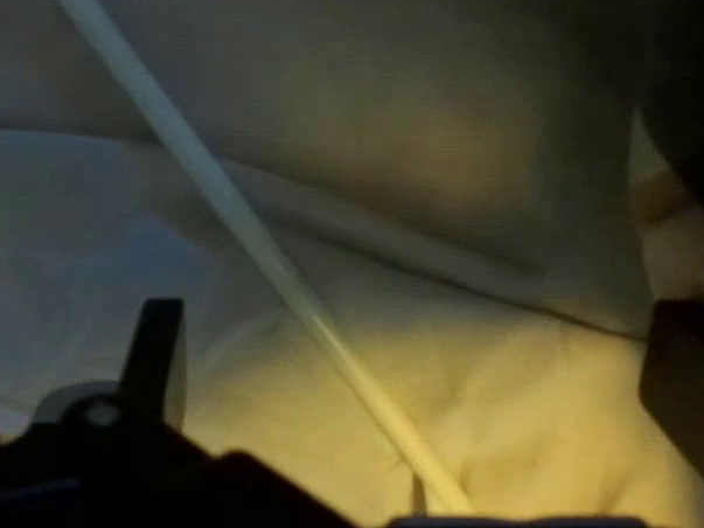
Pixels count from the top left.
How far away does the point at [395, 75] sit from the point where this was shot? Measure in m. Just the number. 0.184
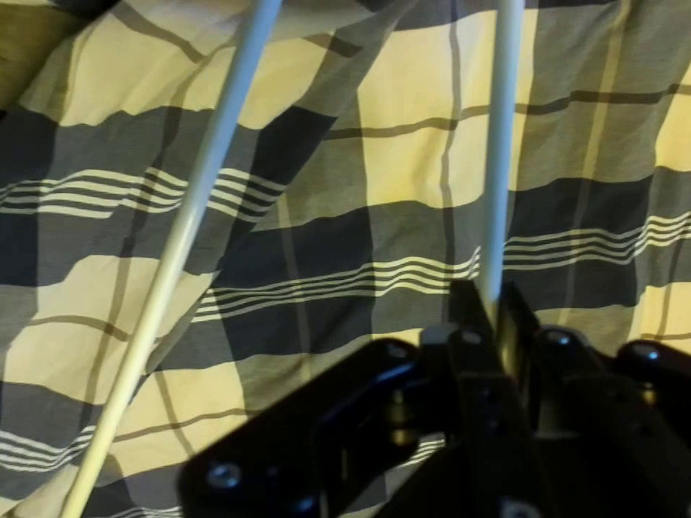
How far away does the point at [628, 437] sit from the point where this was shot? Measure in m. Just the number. 0.083
